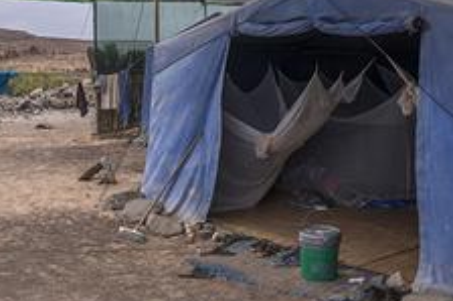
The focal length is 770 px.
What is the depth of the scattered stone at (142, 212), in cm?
702.7
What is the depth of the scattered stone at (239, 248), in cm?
598.8
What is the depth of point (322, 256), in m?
5.051
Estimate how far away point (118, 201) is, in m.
7.574
